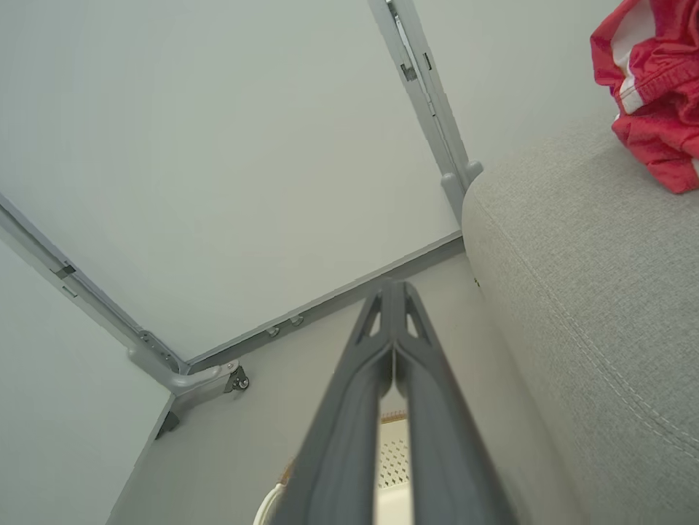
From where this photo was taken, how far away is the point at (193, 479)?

It's about 85.0 centimeters away.

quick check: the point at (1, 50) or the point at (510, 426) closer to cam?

The closer one is the point at (510, 426).

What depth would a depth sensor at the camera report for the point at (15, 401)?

That's 70.9 centimeters.

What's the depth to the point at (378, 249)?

I'd estimate 96.7 centimeters.

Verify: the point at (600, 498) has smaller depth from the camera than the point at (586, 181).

Yes

